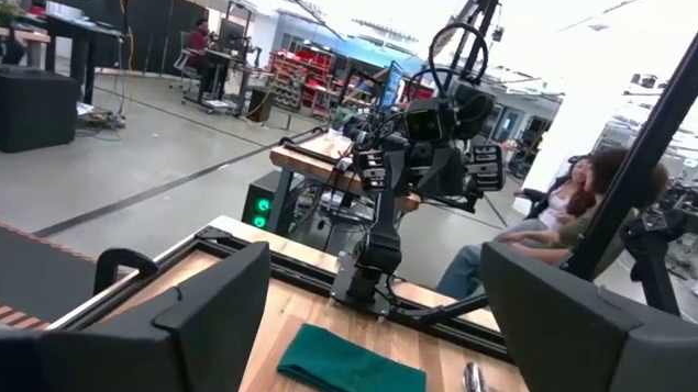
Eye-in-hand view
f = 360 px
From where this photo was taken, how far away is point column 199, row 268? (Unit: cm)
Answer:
70.2 centimetres.
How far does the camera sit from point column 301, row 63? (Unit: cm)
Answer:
540.0 centimetres.
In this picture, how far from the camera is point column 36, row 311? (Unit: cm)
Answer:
149.7 centimetres.
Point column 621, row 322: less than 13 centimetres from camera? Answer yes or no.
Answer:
Yes.
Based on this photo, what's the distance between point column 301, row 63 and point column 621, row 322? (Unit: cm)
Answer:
576.6 centimetres.
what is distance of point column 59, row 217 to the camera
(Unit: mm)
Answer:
2177 millimetres.
